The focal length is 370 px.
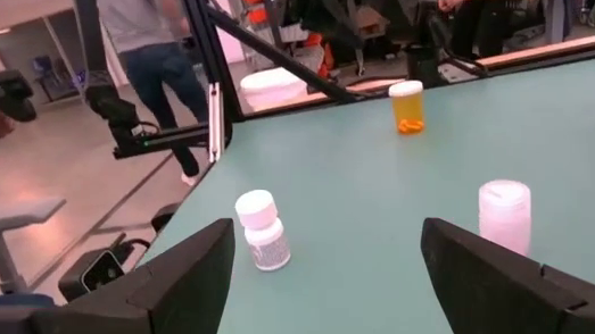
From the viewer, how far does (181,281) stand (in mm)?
69

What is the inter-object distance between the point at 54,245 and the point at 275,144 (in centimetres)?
231.5

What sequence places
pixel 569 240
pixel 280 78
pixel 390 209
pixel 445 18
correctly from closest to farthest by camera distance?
pixel 569 240
pixel 390 209
pixel 445 18
pixel 280 78

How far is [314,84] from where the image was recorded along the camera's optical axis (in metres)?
0.657

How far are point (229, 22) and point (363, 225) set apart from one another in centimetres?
44.0

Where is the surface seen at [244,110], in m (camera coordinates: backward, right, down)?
(-0.733, -0.107, -0.112)

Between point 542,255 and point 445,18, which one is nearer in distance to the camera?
point 542,255

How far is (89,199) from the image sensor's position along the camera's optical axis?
2.829m

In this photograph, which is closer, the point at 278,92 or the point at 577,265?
the point at 577,265

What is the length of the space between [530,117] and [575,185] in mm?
169

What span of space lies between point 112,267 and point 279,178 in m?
0.228

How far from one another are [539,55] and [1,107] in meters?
0.918

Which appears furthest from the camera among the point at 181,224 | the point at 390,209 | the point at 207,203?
the point at 207,203

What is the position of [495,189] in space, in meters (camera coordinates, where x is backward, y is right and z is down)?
(-0.260, 0.139, 0.016)

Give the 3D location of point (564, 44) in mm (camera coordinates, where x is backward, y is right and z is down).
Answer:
(-673, 486, -223)

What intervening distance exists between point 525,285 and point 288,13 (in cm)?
39.3

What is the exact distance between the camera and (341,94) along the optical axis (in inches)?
26.29

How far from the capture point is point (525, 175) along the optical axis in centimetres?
37.0

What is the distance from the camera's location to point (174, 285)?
6.6 centimetres

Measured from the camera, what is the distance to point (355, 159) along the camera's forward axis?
1.607ft

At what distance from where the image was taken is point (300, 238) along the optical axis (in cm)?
36.7

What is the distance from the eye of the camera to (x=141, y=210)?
2.426 meters

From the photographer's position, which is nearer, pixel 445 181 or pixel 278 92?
pixel 445 181
